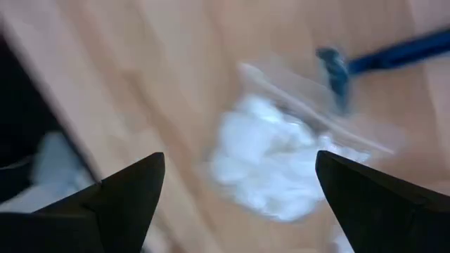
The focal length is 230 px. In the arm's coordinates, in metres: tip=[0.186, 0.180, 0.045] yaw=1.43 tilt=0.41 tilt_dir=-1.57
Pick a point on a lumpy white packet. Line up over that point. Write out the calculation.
Lumpy white packet: pixel (271, 158)
Spot straight below the gripper: (261, 138)
Error right in the picture ~ 0.007 m
Error up in the picture ~ -0.012 m
Picture right, in the arm's axes = (cos(yaw), sin(yaw)) = (cos(1.43), sin(1.43)) = (0.140, 0.990)
Picture up, in the arm's axes = (-sin(yaw), cos(yaw)) = (-0.990, 0.140)
Move = error right * picture right + error up * picture up = 0.007 * (0.140, 0.990) + (-0.012) * (-0.990, 0.140) = (0.013, 0.005) m
Goal = tip + move = (0.186, 0.180) + (0.013, 0.005) = (0.199, 0.185) m
Distance to move = sqrt(0.013**2 + 0.005**2) = 0.014 m
Already lined up (within 0.02 m)? 0.014 < 0.02, so yes
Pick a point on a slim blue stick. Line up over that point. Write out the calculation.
Slim blue stick: pixel (380, 54)
Spot straight below the gripper: (261, 138)
Error right in the picture ~ 0.053 m
Error up in the picture ~ 0.048 m
Picture right, in the arm's axes = (cos(yaw), sin(yaw)) = (cos(1.43), sin(1.43)) = (0.140, 0.990)
Picture up, in the arm's axes = (-sin(yaw), cos(yaw)) = (-0.990, 0.140)
Move = error right * picture right + error up * picture up = 0.053 * (0.140, 0.990) + 0.048 * (-0.990, 0.140) = (-0.040, 0.059) m
Goal = tip + move = (0.186, 0.180) + (-0.040, 0.059) = (0.146, 0.239) m
Distance to move = sqrt((-0.040)**2 + 0.059**2) = 0.071 m
Already lined up (within 0.02 m)? 0.071 >= 0.02, so no
